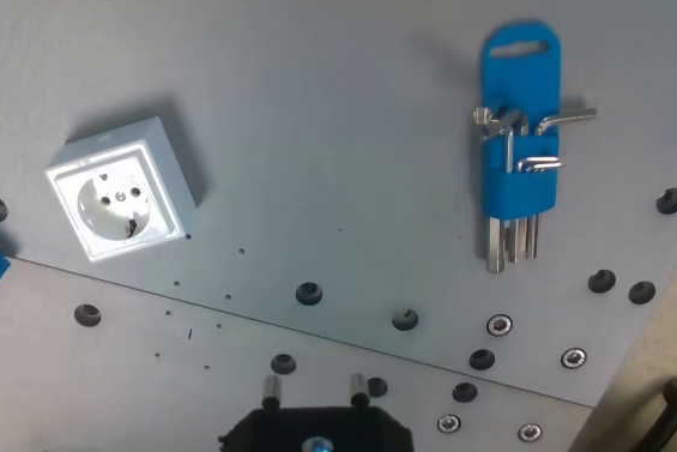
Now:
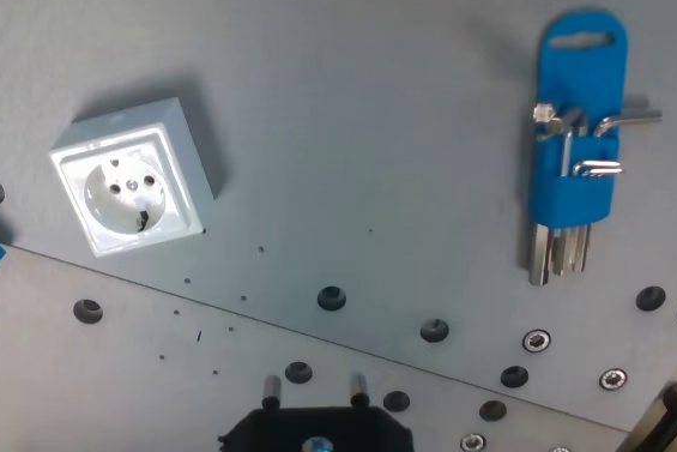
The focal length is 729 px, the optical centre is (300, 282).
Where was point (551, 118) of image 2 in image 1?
[489, 119]
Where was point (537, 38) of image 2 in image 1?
[478, 50]
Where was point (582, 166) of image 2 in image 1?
[525, 162]
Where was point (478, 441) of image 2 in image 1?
[454, 422]
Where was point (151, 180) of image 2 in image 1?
[137, 191]
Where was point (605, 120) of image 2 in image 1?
[545, 119]
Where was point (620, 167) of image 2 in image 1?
[559, 161]
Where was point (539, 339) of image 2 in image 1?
[502, 324]
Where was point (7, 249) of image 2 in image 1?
[12, 261]
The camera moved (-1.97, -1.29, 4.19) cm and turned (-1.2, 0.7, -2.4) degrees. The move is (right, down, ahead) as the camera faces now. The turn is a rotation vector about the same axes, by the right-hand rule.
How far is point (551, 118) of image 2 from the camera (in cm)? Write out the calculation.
Match in image 1: (489, 119)
Lens distortion: small
With the camera's turn undone = (489, 119) rotated by (1.2, -0.7, 2.4) degrees = (487, 111)
Shift in x = 487 - 551 = -64 px
Pixels from centre = 487 - 300 = 187 px
Depth = (focal length · move right - pixels from centre · move ahead) / shift = (729 · (-1.97) - 187 · 4.19) / (-64) = (-1436.13 - 783.53) / (-64) = -2219.66 / (-64) = 34.7 cm
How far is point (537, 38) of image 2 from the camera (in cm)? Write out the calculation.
Match in image 1: (478, 50)
Lens distortion: small
With the camera's turn undone = (478, 50) rotated by (1.2, -0.7, 2.4) degrees = (480, 41)
Shift in x = 480 - 537 = -57 px
Pixels from centre = 480 - 300 = 180 px
Depth = (focal length · move right - pixels from centre · move ahead) / shift = (729 · (-1.97) - 180 · 4.19) / (-57) = (-1436.13 - 754.2) / (-57) = -2190.33 / (-57) = 38.4 cm
